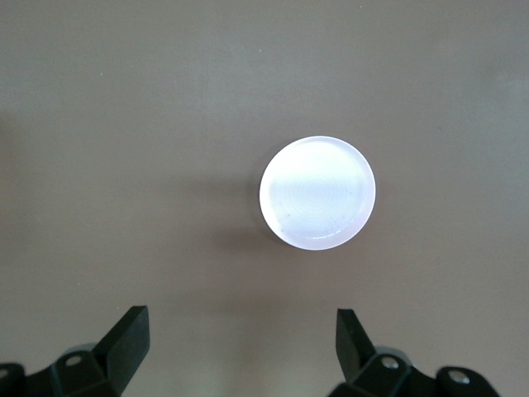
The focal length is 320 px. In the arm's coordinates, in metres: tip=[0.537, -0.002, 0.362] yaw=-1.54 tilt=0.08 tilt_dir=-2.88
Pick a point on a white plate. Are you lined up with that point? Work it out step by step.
White plate: at (316, 193)
Spot straight below the gripper: (253, 193)
Error right in the image ≈ 0.105 m
Error up in the image ≈ -0.003 m
Image right, in the arm's axes = (cos(yaw), sin(yaw)) = (cos(-1.54), sin(-1.54)) = (0.031, -1.000)
Image up, in the arm's axes = (-sin(yaw), cos(yaw)) = (1.000, 0.031)
Move = error right * image right + error up * image up = 0.105 * (0.031, -1.000) + (-0.003) * (1.000, 0.031) = (0.000, -0.105) m
Goal = tip + move = (0.537, -0.002) + (0.000, -0.105) = (0.537, -0.107) m
Distance to move = sqrt(0.000^2 + (-0.105)^2) = 0.105 m
Lined up (within 0.02 m)? 0.105 >= 0.02, so no
